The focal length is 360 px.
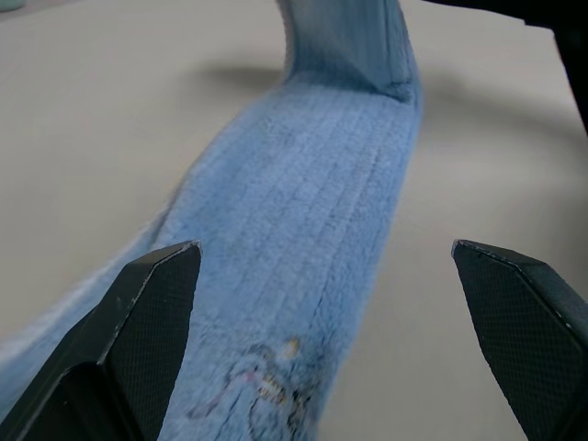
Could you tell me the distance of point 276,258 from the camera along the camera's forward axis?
164mm

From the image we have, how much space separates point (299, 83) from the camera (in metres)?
0.284

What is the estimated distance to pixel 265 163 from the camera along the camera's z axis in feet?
0.699

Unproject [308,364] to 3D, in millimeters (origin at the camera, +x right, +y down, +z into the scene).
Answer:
(5, 53, 134)

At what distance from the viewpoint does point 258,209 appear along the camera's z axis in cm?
18.6

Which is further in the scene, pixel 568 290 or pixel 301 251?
pixel 301 251

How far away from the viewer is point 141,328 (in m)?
0.065

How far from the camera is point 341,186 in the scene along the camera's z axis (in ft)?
0.663

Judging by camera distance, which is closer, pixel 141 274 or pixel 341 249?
pixel 141 274

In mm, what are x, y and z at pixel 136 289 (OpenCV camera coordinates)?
(-29, 13, 67)

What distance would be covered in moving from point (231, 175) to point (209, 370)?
109 mm

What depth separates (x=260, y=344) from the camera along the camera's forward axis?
5.33 inches

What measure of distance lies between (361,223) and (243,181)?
68mm

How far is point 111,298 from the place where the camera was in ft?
0.214

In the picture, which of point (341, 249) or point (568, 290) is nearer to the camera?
point (568, 290)

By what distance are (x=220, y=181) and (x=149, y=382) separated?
0.142 meters

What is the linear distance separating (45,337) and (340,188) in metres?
0.149

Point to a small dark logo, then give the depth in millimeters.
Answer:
(266, 390), 125 millimeters
